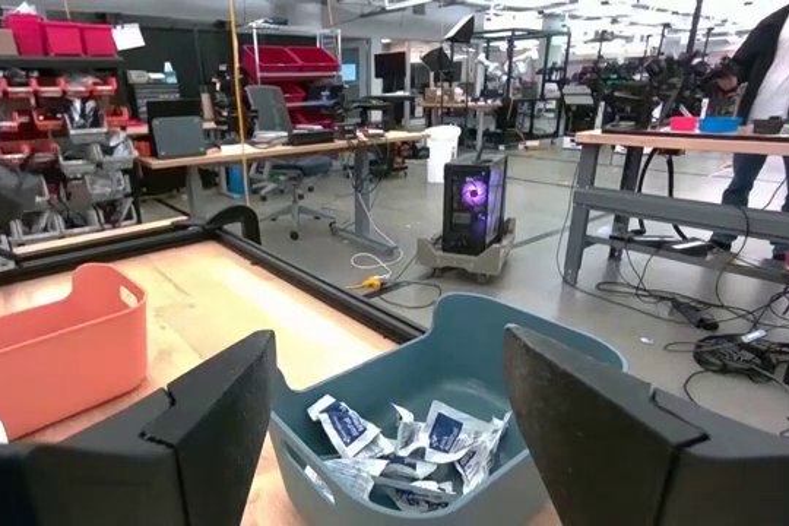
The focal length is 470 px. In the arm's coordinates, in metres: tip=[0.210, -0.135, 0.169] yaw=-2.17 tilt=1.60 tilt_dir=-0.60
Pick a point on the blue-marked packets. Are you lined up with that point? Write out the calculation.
Blue-marked packets: pixel (405, 444)
Where the gripper would land if lowered vertically: below the image
Error right in the image: about 0.025 m
Error up in the image: about 0.154 m
Image right, in the arm's axes = (cos(yaw), sin(yaw)) = (cos(-2.17), sin(-2.17)) = (-0.564, -0.826)
Image up, in the arm's axes = (-sin(yaw), cos(yaw)) = (0.826, -0.564)
Move = error right * image right + error up * image up = 0.025 * (-0.564, -0.826) + 0.154 * (0.826, -0.564) = (0.113, -0.108) m
Goal = tip + move = (0.210, -0.135) + (0.113, -0.108) = (0.323, -0.243) m
Distance to move = sqrt(0.113^2 + (-0.108)^2) = 0.156 m
Lined up (within 0.02 m)? 0.156 >= 0.02, so no
